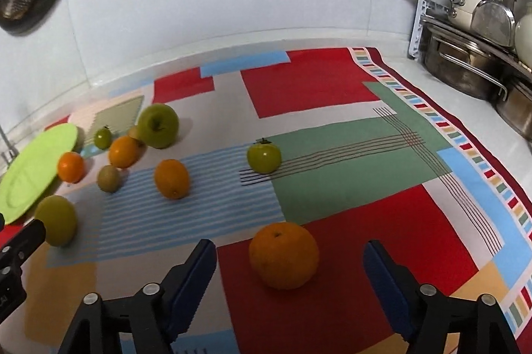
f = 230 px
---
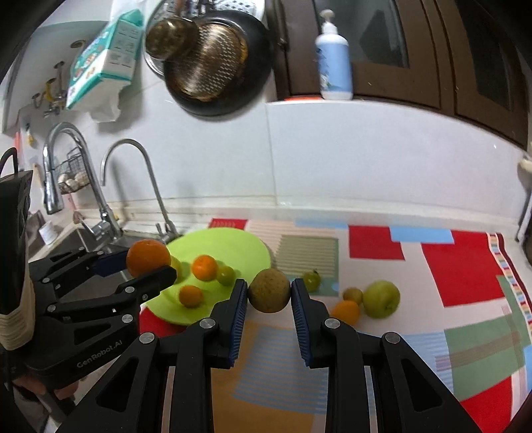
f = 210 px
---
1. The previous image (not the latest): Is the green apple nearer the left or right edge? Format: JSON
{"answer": "left"}
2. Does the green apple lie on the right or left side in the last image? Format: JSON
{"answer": "right"}
